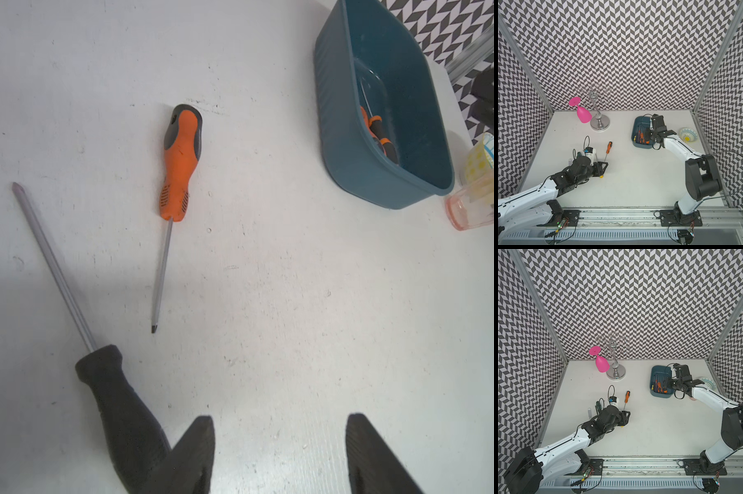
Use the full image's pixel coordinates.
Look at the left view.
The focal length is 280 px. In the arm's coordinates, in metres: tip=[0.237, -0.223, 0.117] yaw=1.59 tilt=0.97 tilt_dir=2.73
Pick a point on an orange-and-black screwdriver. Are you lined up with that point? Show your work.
Orange-and-black screwdriver: at (180, 171)
Where the gripper would land if lowered vertically: (180, 398)
Offset right in the picture ≈ -0.020 m
Offset up in the picture ≈ 0.137 m
Picture right, in the arm's axes = (cos(yaw), sin(yaw)) = (cos(1.59), sin(1.59)) = (-0.019, 1.000)
Picture up, in the arm's axes = (-sin(yaw), cos(yaw)) = (-1.000, -0.019)
Move = offset right × picture right + offset up × picture up = -0.020 × (-0.019, 1.000) + 0.137 × (-1.000, -0.019) = (-0.137, -0.023) m
Target = tip + move = (0.237, -0.223) + (-0.137, -0.023) = (0.100, -0.246) m
Length of the move = √((-0.137)² + (-0.023)²) = 0.139 m
Lined up (within 0.02 m)? 0.139 ≥ 0.02, so no
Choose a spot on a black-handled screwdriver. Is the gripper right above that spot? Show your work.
Black-handled screwdriver: at (118, 407)
Where the gripper would land if lowered vertically: (180, 398)
Offset right in the picture ≈ -0.036 m
Offset up in the picture ≈ -0.001 m
Picture right, in the arm's axes = (cos(yaw), sin(yaw)) = (cos(1.59), sin(1.59)) = (-0.019, 1.000)
Picture up, in the arm's axes = (-sin(yaw), cos(yaw)) = (-1.000, -0.019)
Move = offset right × picture right + offset up × picture up = -0.036 × (-0.019, 1.000) + (-0.001) × (-1.000, -0.019) = (0.002, -0.036) m
Target = tip + move = (0.237, -0.223) + (0.002, -0.036) = (0.239, -0.259) m
Length of the move = √(0.002² + (-0.036)²) = 0.036 m
Lined up (within 0.02 m)? 0.036 ≥ 0.02, so no
